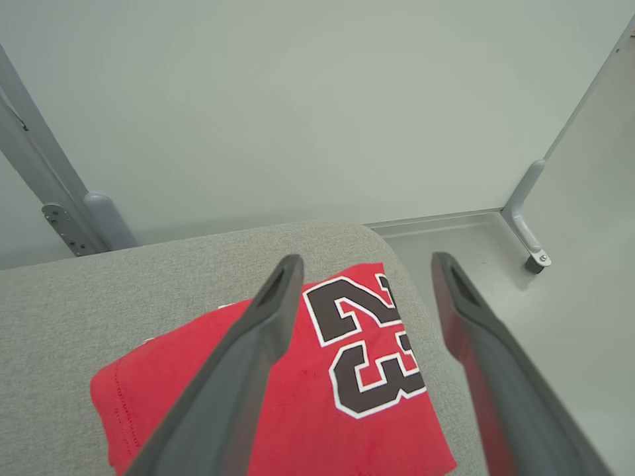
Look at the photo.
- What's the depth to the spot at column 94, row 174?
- 57.0 centimetres
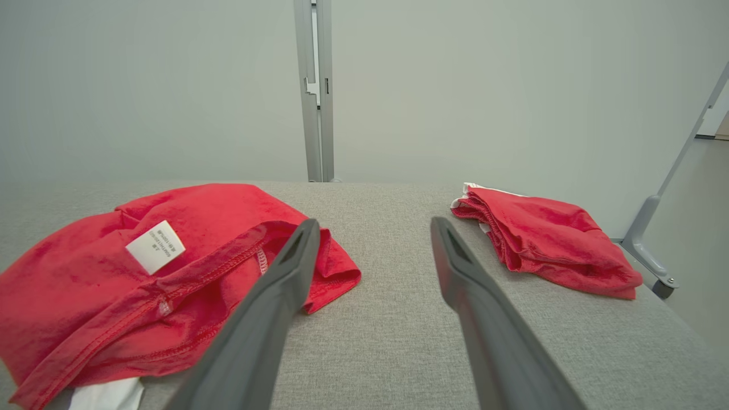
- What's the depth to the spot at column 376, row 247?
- 32.2 centimetres
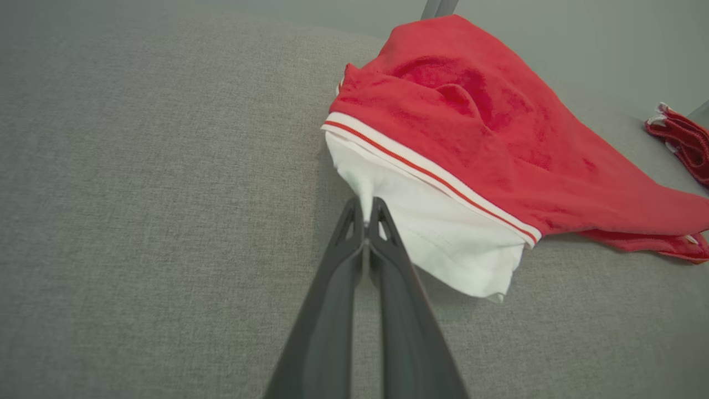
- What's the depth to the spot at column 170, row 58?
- 24.3 centimetres
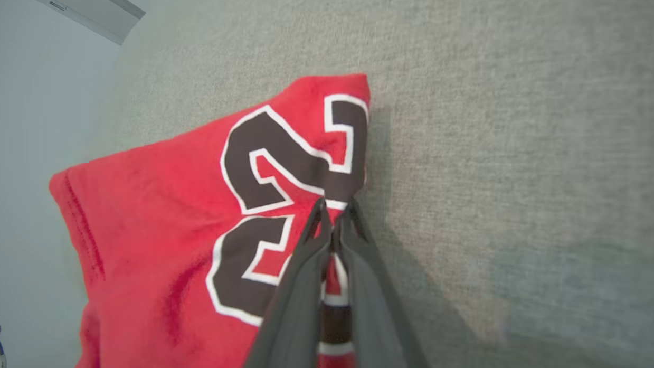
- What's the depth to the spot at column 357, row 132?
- 9.7 centimetres
